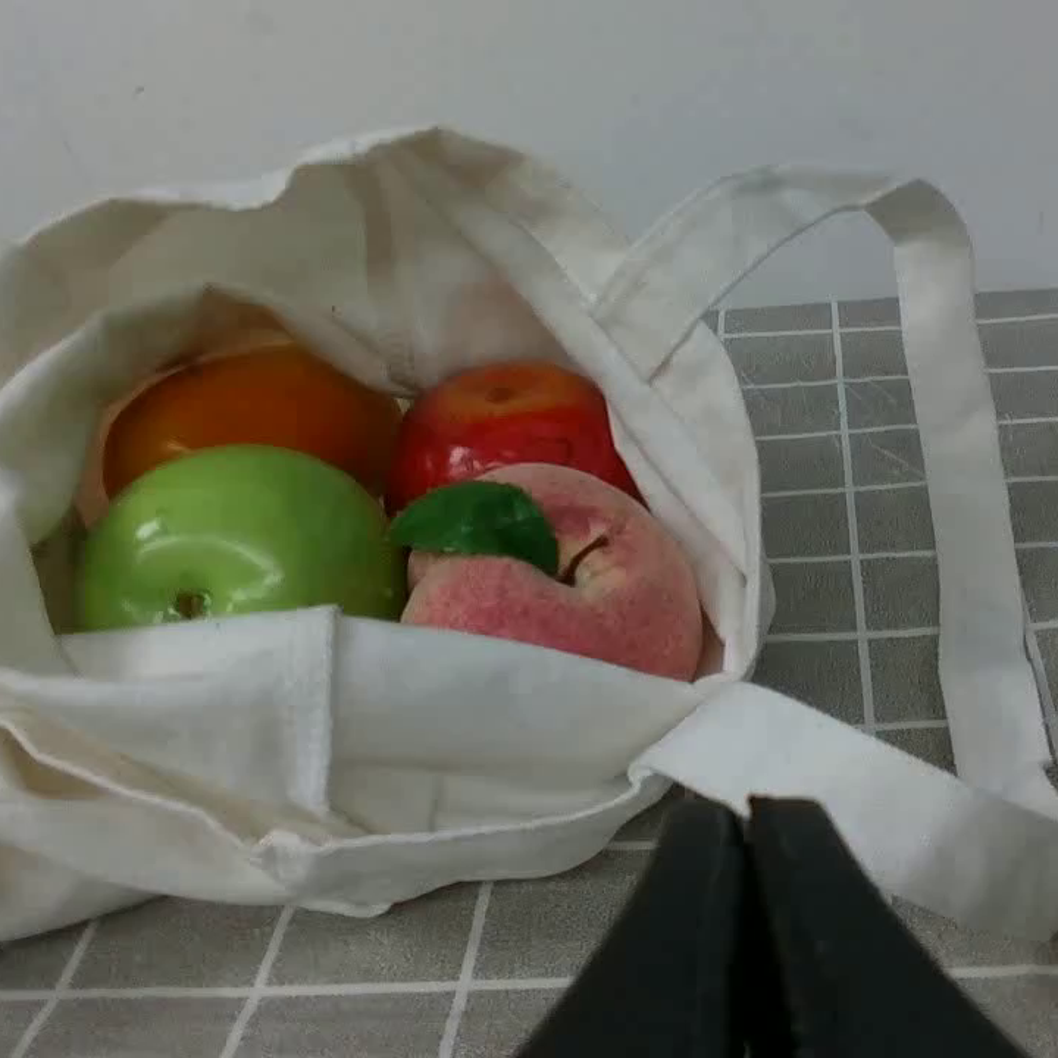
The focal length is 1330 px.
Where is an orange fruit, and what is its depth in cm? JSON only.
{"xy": [249, 404], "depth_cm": 32.8}
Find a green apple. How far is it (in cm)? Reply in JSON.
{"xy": [232, 541], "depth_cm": 28.0}
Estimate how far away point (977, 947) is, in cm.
28.0
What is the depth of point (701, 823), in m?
0.108
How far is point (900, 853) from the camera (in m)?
0.236
